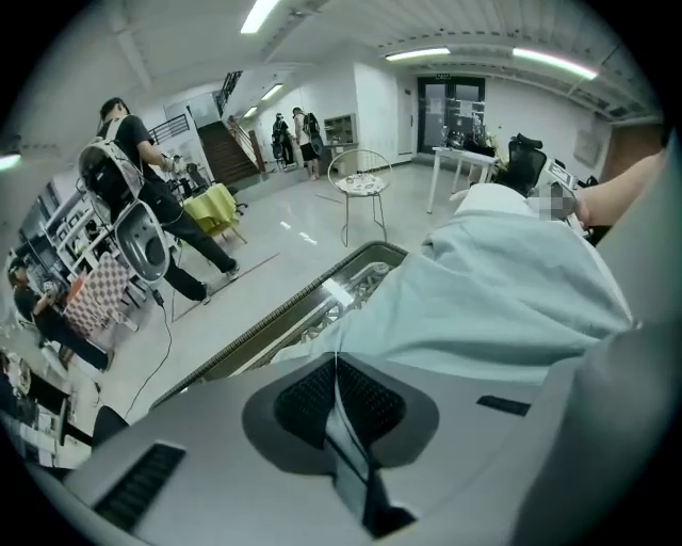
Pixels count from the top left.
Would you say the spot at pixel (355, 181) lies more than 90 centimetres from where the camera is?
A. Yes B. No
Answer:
A
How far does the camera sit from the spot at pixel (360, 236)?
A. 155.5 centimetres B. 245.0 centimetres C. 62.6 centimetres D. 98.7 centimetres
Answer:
A
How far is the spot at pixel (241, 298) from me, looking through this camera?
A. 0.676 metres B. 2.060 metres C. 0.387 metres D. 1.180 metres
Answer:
D
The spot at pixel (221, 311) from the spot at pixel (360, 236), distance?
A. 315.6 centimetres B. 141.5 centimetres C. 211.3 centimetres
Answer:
B
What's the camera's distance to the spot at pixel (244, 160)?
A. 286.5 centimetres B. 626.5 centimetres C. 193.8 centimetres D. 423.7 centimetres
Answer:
D
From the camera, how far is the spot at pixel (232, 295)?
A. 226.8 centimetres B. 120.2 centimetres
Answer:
B
